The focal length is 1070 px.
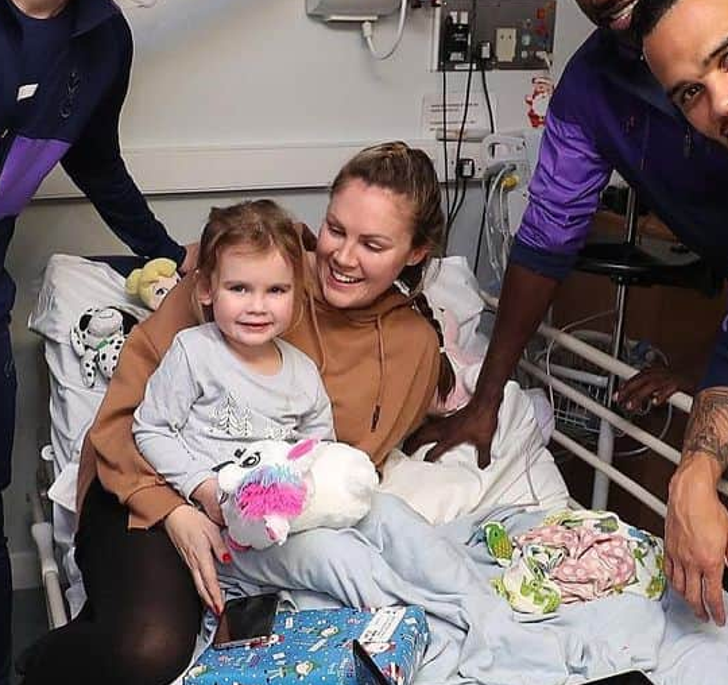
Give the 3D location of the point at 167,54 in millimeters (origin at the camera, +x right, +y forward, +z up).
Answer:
(-495, 2749, 717)

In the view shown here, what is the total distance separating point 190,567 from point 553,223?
1.07 meters

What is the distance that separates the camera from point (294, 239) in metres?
1.95

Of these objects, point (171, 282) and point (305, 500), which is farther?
point (171, 282)

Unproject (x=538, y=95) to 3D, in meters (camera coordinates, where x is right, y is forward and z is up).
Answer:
(0.48, 3.16, 0.68)

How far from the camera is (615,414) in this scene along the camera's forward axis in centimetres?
217

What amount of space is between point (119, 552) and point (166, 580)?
10cm

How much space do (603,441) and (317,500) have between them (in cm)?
79

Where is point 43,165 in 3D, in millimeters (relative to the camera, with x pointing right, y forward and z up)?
(-607, 2034, 335)

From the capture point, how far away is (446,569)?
67.6 inches

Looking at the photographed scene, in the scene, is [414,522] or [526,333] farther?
[526,333]

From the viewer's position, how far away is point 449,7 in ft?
9.84

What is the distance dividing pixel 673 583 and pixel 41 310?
1.45 metres

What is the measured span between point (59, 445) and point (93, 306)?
32 centimetres

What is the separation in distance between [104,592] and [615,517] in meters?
0.89

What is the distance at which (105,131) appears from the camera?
2220 millimetres

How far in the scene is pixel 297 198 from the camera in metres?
3.00

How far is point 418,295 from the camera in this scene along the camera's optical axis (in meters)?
2.11

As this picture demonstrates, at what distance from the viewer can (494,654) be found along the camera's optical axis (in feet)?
5.29

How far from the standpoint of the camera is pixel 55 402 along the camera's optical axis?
2261 millimetres
